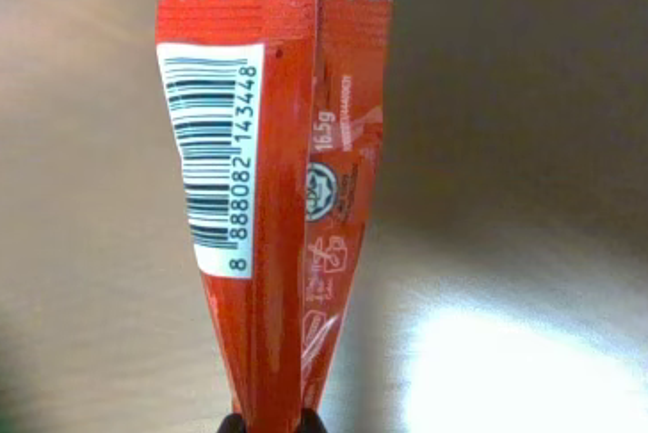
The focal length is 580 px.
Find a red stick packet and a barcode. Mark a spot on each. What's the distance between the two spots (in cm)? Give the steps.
Red stick packet: pixel (271, 57), depth ≈ 7.7 cm
Barcode: pixel (210, 73), depth ≈ 7.8 cm
Offset across the image ≈ 0.8 cm
Depth offset = 7.8 - 7.7 = 0.1 cm
Total distance = sqrt(offset across the image^2 + depth offset^2) = sqrt(0.8^2 + 0.1^2) = 0.8 cm
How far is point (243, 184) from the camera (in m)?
0.078
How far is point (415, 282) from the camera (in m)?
0.128
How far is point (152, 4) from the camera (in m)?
0.142
